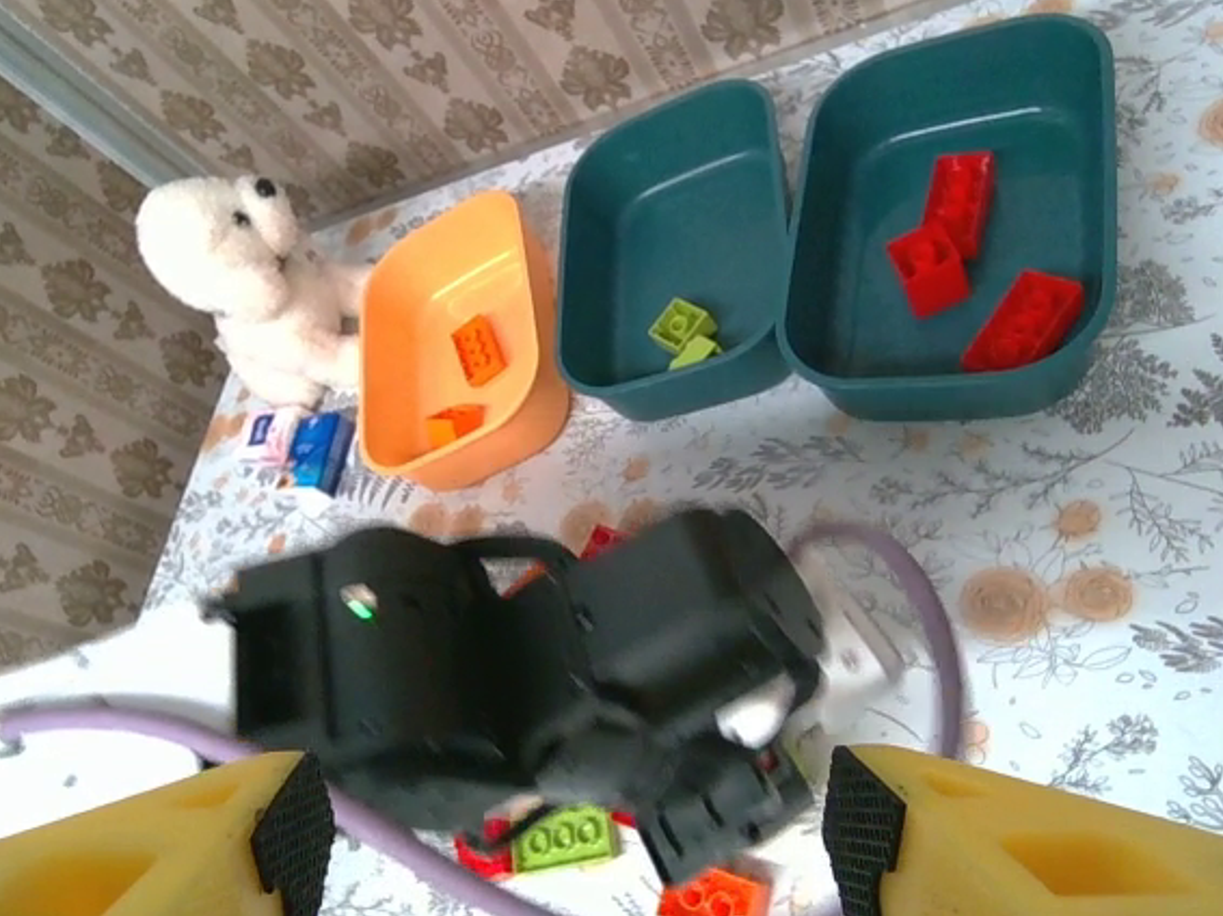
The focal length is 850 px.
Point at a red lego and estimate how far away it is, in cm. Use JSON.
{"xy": [923, 256], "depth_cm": 47.7}
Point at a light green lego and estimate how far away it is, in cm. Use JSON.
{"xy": [683, 320], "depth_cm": 57.8}
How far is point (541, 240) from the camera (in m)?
0.737
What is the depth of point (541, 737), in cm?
24.5
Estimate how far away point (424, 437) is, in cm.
69.1
